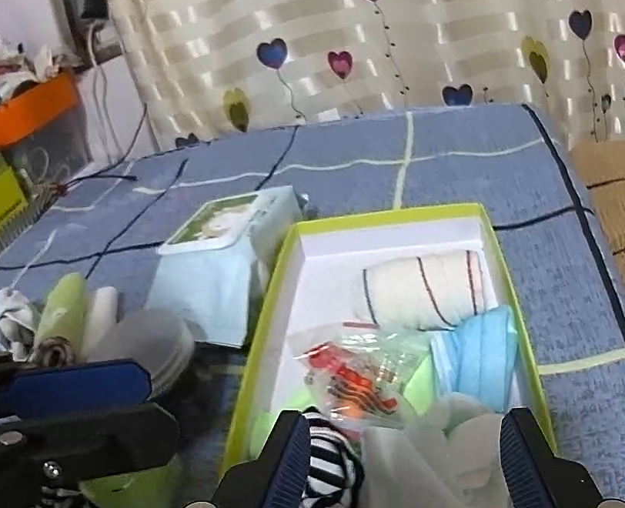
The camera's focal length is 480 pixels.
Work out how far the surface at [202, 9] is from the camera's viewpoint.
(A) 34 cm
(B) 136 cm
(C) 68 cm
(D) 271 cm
(C) 68 cm
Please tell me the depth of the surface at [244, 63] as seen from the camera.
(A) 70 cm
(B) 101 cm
(A) 70 cm
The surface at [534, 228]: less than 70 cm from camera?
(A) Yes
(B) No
(A) Yes
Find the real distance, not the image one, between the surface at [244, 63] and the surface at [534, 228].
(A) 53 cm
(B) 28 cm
(A) 53 cm
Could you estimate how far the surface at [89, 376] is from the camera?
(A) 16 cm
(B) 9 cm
(A) 16 cm
